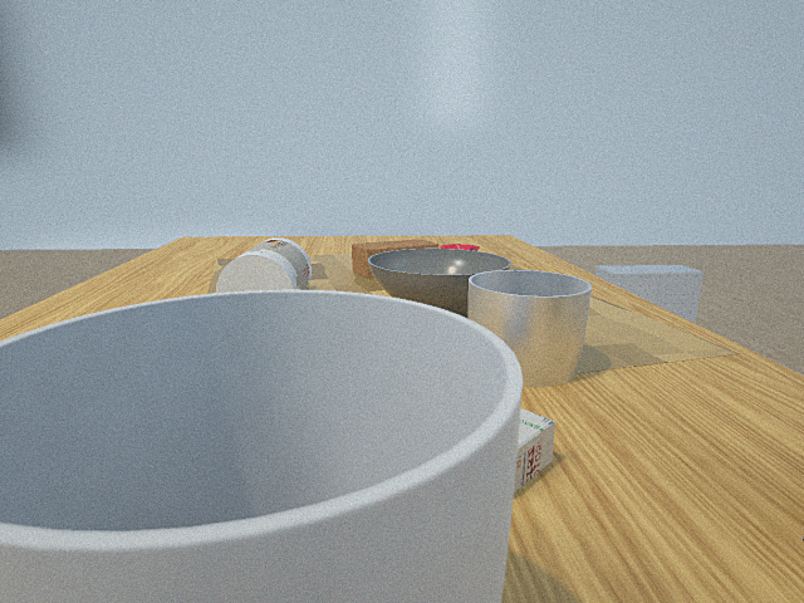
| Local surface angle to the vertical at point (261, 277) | 0° |
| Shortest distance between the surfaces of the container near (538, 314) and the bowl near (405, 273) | 40 millimeters |
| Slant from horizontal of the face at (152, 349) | 90° |
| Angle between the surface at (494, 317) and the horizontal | 88° |
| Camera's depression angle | 15° |
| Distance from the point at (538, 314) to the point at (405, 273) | 135 millimeters |
